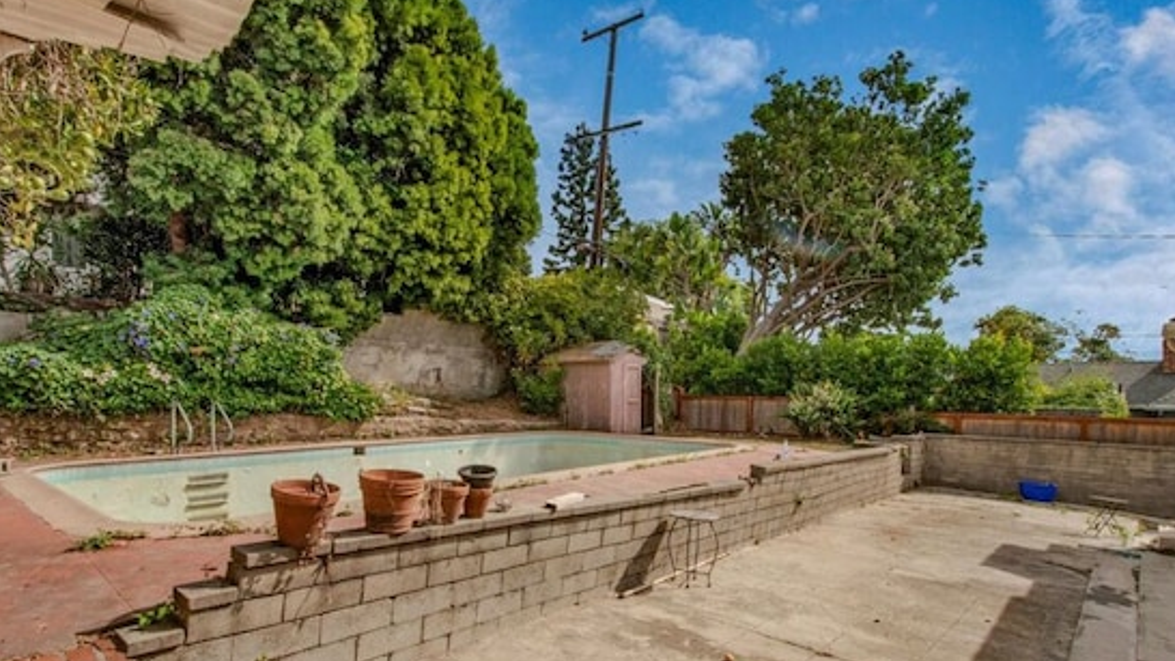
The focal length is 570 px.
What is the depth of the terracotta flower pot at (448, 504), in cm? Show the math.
Opposite edges: (448, 478), (448, 524)
Real size ~ 28.1 cm
Size in the image = 524 - 478 = 46 px
Depth = focal length * real size / size in the image = 570 * 28.1 / 46 = 348.2 cm
